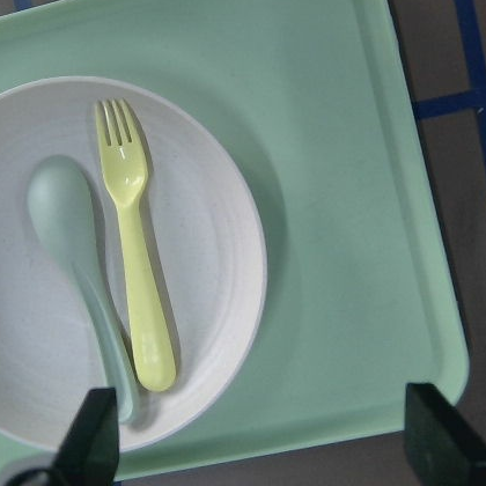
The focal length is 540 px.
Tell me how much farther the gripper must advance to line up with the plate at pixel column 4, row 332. 5.5 in.
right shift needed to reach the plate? Nope.
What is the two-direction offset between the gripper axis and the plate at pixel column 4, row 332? Left by 5.3 in, down by 1.0 in.
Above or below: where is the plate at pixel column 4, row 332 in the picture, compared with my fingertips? Above.
